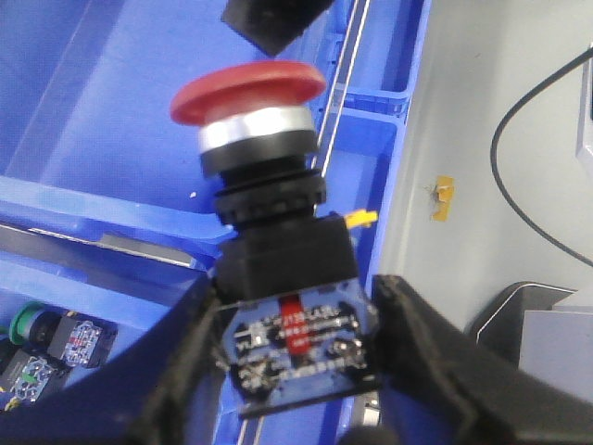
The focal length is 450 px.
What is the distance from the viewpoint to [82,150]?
0.475m

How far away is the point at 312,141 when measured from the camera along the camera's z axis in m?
0.114

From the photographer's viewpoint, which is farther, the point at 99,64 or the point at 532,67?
the point at 532,67

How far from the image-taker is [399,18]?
1129mm

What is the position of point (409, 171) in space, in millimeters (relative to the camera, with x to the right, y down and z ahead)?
(301, -80, 1223)

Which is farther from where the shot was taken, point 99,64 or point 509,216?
point 509,216

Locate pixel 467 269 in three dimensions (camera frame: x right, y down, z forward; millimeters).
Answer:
(409, 162, 1099)

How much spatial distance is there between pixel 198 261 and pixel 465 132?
1001 millimetres

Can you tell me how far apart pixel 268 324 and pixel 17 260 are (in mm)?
237

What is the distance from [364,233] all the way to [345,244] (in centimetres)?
79.6

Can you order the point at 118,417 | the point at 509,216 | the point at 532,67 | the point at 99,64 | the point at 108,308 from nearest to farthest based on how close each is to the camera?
the point at 118,417, the point at 108,308, the point at 99,64, the point at 509,216, the point at 532,67

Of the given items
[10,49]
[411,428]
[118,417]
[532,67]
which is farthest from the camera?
[532,67]

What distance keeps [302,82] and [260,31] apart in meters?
0.060

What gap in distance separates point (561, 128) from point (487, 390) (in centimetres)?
128.9

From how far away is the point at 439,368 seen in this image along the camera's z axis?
0.259 ft

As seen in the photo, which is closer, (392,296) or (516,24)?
(392,296)

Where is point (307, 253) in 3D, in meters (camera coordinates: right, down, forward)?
(0.002, 0.013, 0.110)

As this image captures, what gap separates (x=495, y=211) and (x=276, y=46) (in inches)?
43.22

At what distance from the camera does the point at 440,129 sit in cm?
124.5

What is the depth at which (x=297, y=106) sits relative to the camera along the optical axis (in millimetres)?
110

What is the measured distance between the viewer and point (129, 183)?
455 millimetres

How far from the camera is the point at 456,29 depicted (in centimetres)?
134.1

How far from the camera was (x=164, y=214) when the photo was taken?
0.264m
